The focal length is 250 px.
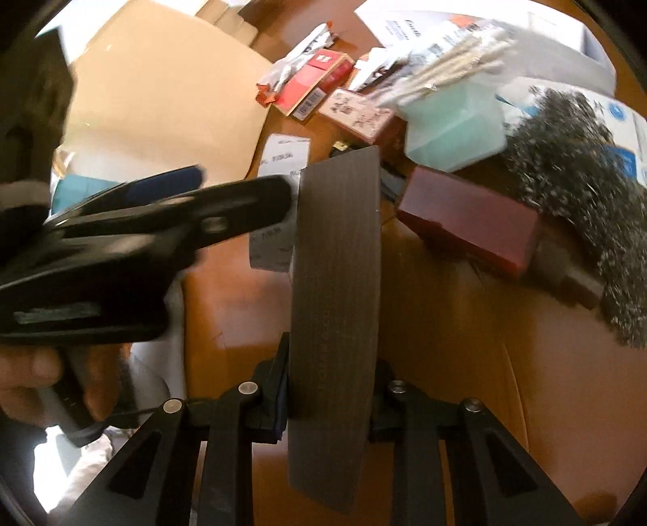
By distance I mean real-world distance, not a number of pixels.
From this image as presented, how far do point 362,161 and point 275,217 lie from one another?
39mm

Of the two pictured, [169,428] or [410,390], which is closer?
[169,428]

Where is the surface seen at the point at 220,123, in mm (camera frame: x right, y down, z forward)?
(-118, -182, 236)

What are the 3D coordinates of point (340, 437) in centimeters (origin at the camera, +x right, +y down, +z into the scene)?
(0.7, 5.3, 7.2)

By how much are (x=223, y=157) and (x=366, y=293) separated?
26.2 centimetres

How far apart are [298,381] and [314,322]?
0.92 inches

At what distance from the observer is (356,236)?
77 millimetres

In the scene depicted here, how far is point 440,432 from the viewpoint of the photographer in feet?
0.201

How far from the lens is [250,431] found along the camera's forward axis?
0.064 metres

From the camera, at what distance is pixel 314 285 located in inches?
3.35

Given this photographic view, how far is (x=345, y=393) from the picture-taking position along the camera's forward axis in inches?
2.86

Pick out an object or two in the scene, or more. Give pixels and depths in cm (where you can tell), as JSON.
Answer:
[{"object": "maroon box", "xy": [469, 220]}, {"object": "dark brown flat card", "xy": [335, 291], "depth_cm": 8.0}]

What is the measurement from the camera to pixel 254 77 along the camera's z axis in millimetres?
222

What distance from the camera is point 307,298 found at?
8.7cm

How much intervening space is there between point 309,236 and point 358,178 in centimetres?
2.7

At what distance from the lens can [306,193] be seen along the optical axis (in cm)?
9.1

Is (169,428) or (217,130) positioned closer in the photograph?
(169,428)

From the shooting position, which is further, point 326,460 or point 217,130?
point 217,130
